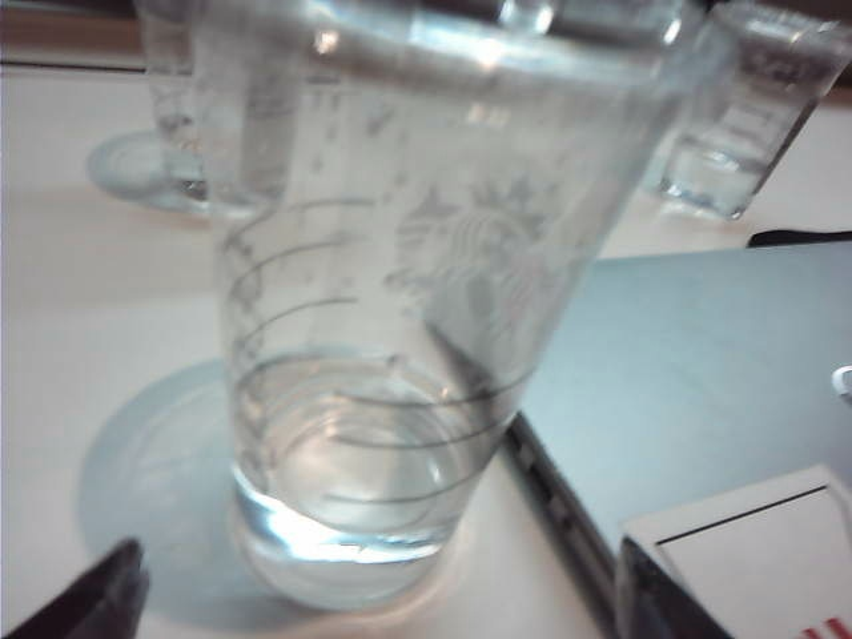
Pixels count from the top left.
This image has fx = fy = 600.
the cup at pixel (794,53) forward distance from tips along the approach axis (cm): 33.4
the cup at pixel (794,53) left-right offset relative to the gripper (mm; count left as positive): -221
